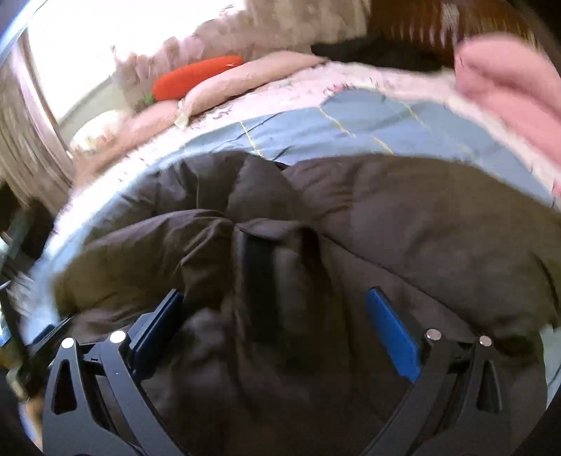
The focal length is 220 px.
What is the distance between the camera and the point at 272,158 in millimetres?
339

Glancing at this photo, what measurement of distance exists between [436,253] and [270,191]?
0.476 ft

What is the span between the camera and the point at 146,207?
0.18 meters

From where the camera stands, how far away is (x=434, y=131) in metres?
0.28

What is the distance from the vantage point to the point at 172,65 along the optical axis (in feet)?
2.65

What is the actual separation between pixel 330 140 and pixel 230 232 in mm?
271

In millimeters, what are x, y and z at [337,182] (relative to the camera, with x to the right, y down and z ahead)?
(62, -49, 219)

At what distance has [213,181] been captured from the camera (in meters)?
0.19

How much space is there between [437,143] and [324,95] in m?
0.35

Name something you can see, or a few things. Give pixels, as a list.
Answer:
- folded pink cloth (508, 91)
- wooden headboard (438, 25)

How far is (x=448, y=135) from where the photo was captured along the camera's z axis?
0.877ft

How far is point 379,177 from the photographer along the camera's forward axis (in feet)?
0.67

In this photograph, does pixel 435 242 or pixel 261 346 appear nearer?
pixel 261 346

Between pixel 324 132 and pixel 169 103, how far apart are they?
860mm

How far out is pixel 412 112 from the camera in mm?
338

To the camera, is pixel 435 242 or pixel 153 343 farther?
pixel 435 242

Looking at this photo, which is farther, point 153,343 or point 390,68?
point 390,68

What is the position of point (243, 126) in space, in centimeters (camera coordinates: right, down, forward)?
(-8.3, -24.4, 46.6)
